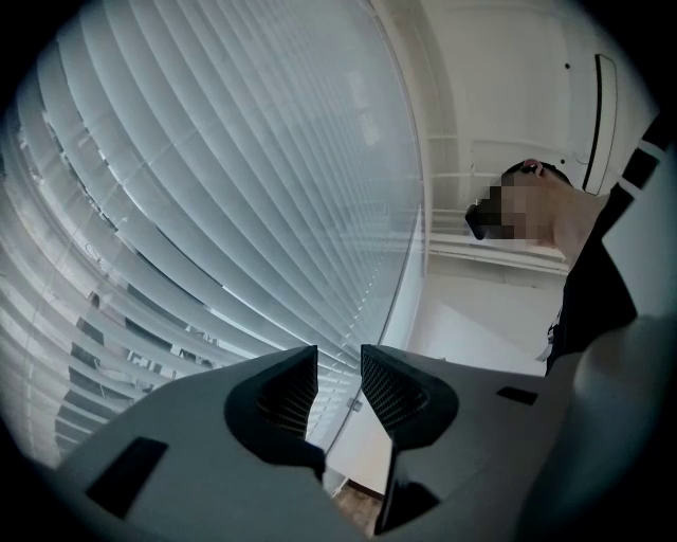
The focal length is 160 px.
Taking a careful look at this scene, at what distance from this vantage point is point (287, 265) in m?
0.179

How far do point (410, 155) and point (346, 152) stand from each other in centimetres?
59.0

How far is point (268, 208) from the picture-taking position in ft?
0.484

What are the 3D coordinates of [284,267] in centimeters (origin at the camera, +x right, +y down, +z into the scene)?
(-6.4, -0.3, 17.6)

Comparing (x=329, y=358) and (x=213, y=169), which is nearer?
(x=213, y=169)

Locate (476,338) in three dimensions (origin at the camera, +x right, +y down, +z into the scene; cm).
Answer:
(128.1, 64.5, 116.5)

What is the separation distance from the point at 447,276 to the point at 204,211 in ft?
6.574

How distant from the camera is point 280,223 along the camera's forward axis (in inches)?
6.44

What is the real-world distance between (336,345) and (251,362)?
24.7cm

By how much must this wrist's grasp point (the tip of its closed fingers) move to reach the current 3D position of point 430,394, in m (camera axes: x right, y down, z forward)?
(0.024, -0.008, -0.065)

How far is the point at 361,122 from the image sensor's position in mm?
252

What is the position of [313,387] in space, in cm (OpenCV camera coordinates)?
(-1.7, 7.8, 9.0)

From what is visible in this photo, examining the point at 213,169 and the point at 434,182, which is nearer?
the point at 213,169

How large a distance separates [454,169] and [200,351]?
6.786 feet

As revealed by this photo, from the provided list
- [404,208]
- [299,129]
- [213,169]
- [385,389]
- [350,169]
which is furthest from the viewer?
[404,208]

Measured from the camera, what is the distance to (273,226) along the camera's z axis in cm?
15.7

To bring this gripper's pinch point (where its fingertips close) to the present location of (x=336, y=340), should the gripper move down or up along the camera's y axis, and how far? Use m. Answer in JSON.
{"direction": "down", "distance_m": 0.080}

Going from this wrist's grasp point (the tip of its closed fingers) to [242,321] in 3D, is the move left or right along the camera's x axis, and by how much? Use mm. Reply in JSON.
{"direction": "left", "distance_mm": 106}

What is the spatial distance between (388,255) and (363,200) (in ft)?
0.678

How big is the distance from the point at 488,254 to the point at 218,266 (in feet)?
6.335

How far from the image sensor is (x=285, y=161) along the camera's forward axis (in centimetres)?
15.1

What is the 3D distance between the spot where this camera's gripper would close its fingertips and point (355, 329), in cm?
24.5

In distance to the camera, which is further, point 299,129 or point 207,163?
point 299,129

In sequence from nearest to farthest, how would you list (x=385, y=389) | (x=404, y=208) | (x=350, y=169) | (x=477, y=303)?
1. (x=385, y=389)
2. (x=350, y=169)
3. (x=404, y=208)
4. (x=477, y=303)

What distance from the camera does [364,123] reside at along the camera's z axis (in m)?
0.262

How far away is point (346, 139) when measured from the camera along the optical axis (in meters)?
0.225

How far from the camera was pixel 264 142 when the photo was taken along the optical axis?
0.126 meters
